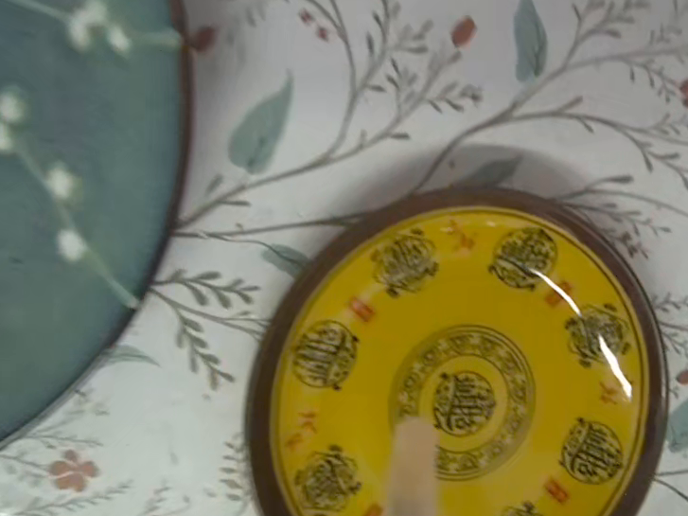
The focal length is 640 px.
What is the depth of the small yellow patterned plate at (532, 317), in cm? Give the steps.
True size: about 15.6 cm
Edges: (252, 378), (663, 435)
Apparent size = sqrt((663 - 252)^2 + (435 - 378)^2) = 415 px
Distance = focal length * true size / apparent size = 640 * 15.6 / 415 = 24.1 cm
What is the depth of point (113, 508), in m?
0.220
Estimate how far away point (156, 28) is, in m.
0.175
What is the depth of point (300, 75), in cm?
21.0
